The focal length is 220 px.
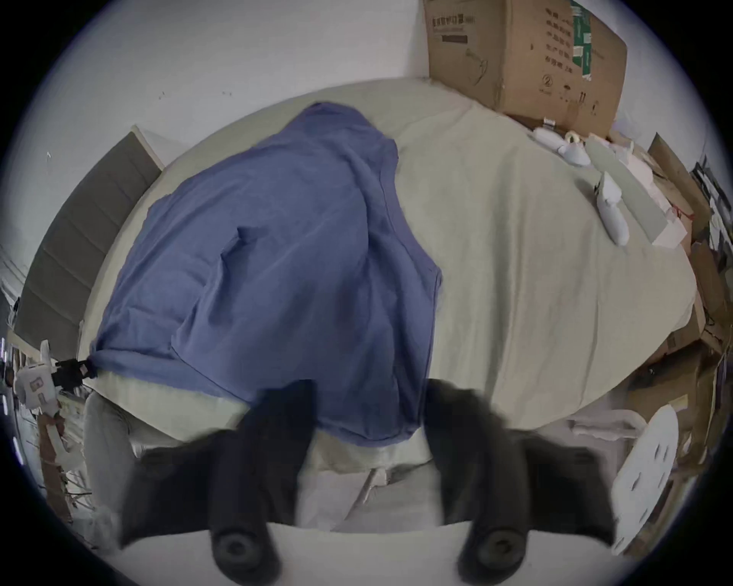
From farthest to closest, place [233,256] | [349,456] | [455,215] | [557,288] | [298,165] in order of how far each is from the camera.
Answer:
1. [298,165]
2. [233,256]
3. [455,215]
4. [557,288]
5. [349,456]

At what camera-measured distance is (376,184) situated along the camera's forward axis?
0.218 meters

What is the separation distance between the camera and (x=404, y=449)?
0.119 m

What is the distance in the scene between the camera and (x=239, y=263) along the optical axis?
0.235 metres

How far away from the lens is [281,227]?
216 millimetres

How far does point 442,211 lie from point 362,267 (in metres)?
0.100

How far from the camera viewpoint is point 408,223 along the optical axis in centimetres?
20.1

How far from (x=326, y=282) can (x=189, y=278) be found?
17.7 centimetres

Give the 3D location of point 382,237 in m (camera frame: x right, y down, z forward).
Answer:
(0.014, -0.051, 0.193)

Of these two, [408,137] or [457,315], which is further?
[408,137]

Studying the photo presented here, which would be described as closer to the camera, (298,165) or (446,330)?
(446,330)

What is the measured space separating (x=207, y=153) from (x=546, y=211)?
88.5 cm

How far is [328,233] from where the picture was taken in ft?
0.740

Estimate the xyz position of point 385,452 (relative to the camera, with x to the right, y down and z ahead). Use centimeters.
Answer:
(1.3, 10.7, 12.0)

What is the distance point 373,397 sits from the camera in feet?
0.524

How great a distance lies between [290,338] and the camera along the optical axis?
0.188 m

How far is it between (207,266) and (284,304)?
0.393 feet

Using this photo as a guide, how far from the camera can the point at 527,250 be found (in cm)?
16.9

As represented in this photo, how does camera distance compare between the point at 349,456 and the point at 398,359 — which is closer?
the point at 349,456

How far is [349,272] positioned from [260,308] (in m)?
0.097

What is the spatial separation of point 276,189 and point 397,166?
6.46 inches

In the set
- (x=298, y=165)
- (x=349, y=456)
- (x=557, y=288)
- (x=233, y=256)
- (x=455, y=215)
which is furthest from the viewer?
(x=298, y=165)

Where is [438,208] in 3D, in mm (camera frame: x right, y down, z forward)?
(75, -88, 206)
